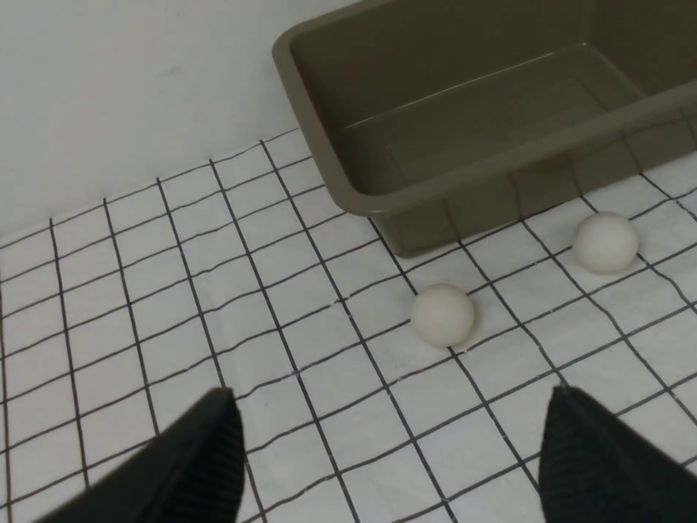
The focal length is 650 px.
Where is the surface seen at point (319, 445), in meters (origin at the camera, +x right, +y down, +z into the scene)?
(-0.018, 0.111, 0.394)

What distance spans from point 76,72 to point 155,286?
170 millimetres

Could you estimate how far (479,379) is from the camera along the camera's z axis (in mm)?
401

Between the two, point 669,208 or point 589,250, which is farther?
point 669,208

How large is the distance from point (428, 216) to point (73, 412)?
0.269 m

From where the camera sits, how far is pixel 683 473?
85mm

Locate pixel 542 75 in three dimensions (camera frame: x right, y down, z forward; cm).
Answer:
(17.1, -16.4, 57.6)

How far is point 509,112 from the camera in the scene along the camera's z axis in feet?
1.829

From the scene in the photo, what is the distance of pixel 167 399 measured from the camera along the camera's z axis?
0.438 meters

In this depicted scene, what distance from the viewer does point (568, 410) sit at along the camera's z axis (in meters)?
0.103

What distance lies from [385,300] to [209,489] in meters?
0.360

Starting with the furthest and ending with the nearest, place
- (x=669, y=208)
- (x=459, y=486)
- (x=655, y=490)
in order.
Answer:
(x=669, y=208)
(x=459, y=486)
(x=655, y=490)

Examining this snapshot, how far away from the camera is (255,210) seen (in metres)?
0.539

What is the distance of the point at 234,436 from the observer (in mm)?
113

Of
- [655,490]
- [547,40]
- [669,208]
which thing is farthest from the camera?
[547,40]

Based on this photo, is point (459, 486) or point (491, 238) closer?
point (459, 486)

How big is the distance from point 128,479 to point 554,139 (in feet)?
1.182

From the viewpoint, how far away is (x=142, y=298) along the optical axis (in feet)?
1.640

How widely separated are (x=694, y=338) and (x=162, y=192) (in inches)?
16.77

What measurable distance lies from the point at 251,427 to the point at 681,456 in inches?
9.80

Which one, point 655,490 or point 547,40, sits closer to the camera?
point 655,490

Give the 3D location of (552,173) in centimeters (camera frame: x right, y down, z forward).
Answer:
(13.5, -5.9, 43.2)

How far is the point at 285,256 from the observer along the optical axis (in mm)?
500
